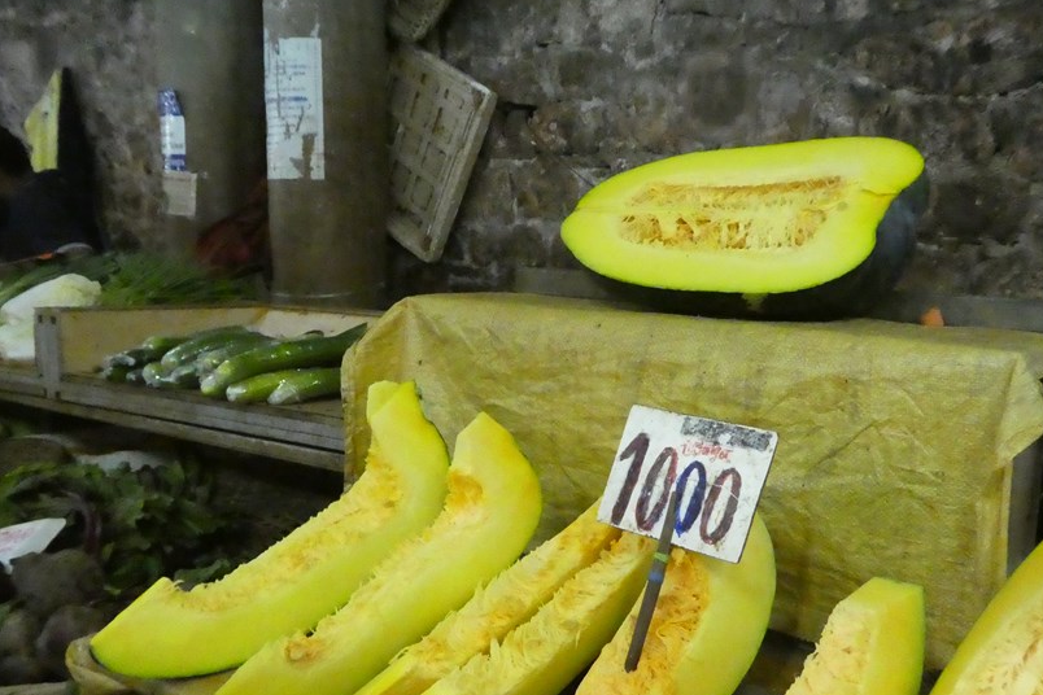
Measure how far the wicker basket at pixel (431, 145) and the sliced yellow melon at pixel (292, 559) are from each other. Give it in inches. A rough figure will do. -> 53 inches or so.
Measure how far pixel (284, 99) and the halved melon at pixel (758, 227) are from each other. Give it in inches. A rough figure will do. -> 52 inches or so.
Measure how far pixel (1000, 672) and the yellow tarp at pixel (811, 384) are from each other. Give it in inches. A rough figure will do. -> 14 inches or so.
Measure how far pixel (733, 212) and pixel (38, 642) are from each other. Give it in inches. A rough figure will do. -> 45 inches or so.
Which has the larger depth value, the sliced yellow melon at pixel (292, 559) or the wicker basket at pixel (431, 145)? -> The wicker basket is deeper.
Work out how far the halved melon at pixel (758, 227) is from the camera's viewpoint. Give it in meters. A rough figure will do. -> Its depth is about 1.37 meters.
